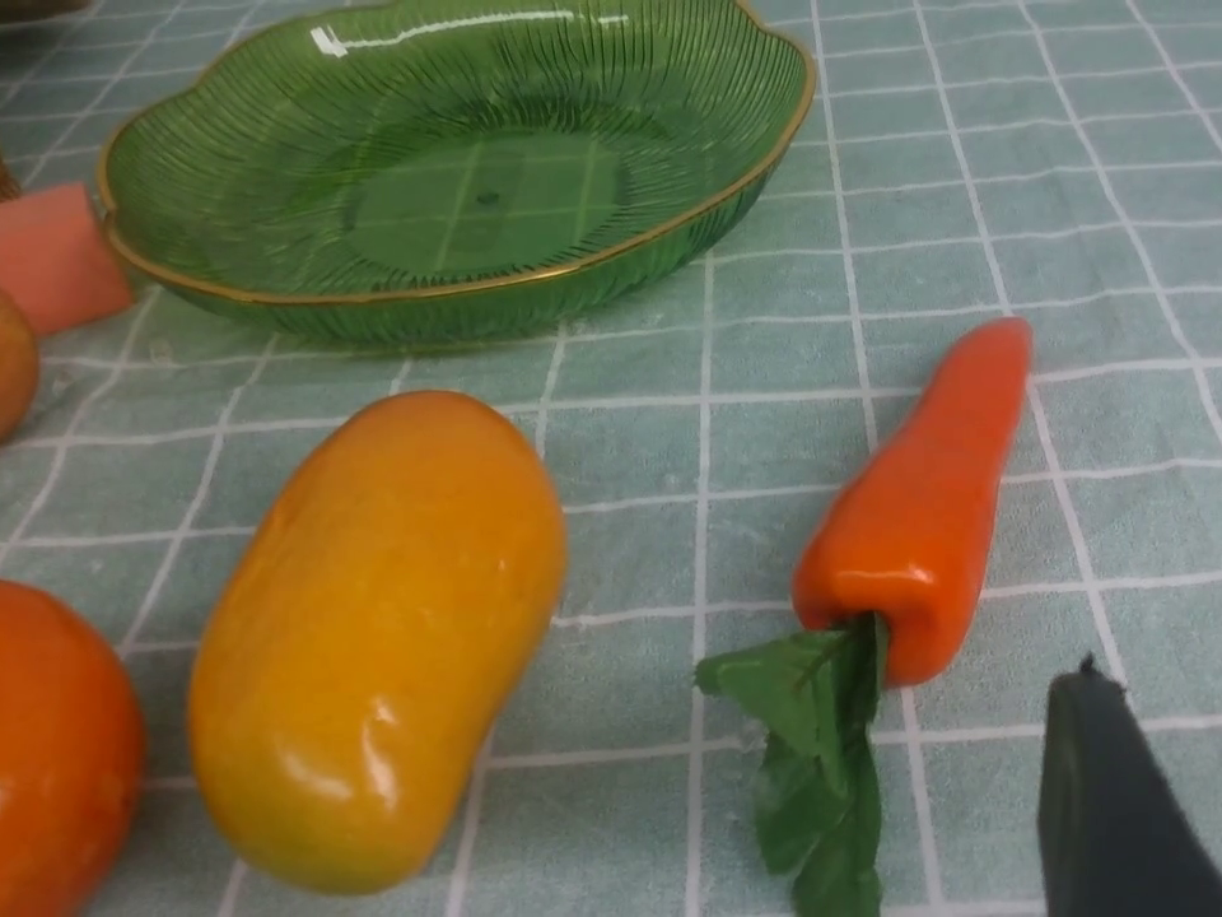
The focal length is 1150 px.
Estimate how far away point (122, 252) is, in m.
0.355
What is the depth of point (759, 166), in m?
0.370
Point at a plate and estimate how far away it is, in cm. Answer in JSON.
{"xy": [432, 170], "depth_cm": 46.1}
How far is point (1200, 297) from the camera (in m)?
0.368
